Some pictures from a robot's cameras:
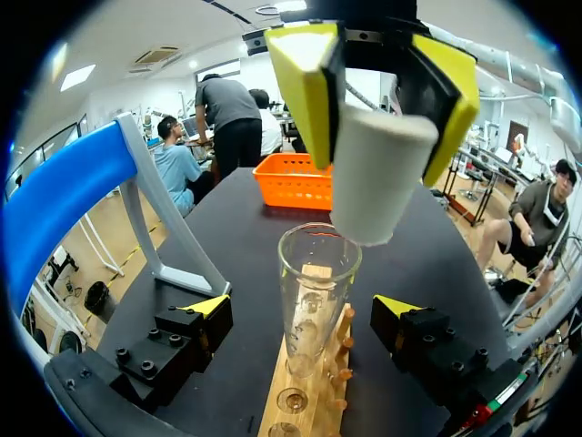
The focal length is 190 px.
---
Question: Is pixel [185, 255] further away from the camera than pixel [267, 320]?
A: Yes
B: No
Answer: A

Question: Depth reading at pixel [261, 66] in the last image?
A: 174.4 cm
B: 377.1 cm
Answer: B

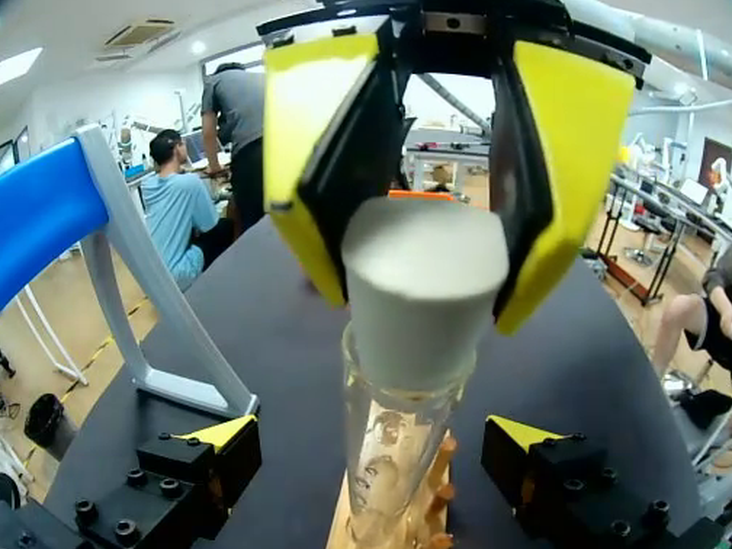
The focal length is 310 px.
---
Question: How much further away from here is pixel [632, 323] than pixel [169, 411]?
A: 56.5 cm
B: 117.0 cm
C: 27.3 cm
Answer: B

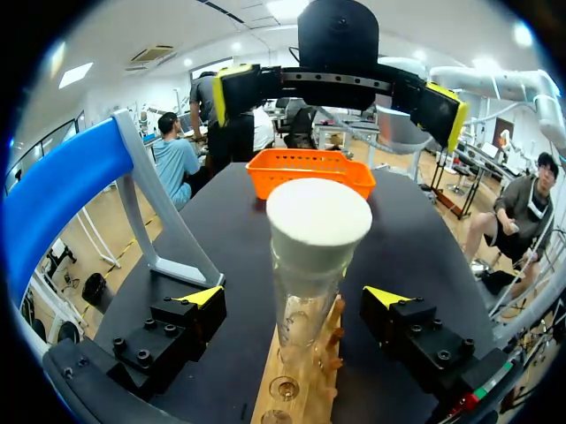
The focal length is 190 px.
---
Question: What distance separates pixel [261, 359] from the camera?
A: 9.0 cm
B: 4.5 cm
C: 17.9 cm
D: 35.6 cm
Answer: C

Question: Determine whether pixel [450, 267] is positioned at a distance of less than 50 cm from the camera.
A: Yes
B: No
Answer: A

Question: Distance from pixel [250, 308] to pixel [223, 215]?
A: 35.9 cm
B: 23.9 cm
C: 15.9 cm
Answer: B

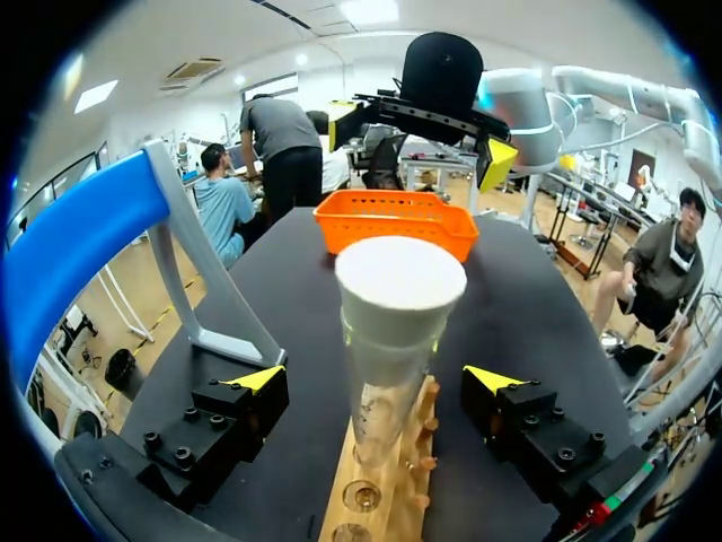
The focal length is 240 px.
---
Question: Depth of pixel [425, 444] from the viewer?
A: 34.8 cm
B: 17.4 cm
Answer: B

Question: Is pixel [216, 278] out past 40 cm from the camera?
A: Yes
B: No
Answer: B

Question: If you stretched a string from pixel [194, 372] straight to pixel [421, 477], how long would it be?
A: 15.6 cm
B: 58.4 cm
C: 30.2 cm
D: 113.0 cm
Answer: C

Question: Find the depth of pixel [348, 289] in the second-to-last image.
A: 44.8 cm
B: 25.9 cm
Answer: B

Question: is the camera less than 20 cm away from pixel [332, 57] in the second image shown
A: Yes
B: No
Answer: A

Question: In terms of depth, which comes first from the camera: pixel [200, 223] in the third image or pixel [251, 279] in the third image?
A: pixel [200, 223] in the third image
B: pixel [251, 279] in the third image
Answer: B

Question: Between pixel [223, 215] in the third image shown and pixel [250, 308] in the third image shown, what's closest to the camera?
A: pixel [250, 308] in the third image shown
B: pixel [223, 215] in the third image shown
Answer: A

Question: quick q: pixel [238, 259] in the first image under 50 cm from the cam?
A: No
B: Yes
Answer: B

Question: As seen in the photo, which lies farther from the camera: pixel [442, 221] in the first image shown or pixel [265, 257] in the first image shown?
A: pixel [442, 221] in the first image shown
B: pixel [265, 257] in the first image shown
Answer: A

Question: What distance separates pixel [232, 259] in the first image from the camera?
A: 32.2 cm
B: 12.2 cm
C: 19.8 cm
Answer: A

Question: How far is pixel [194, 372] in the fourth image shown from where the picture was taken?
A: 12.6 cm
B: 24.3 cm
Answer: B

